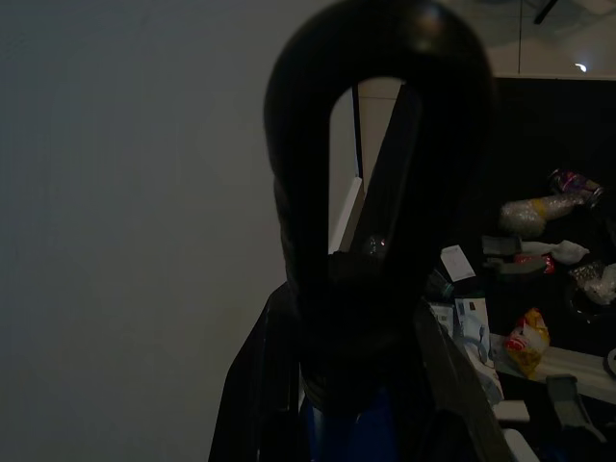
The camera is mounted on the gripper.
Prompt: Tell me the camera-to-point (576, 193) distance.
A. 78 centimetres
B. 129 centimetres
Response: A. 78 centimetres

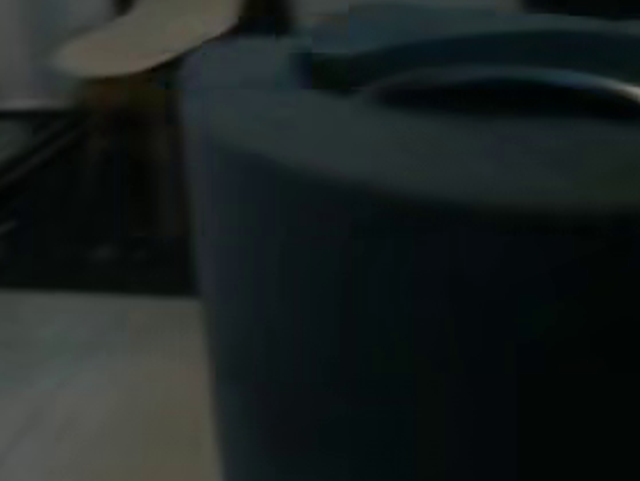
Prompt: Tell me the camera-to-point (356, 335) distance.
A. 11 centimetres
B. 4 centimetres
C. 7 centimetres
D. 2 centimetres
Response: C. 7 centimetres

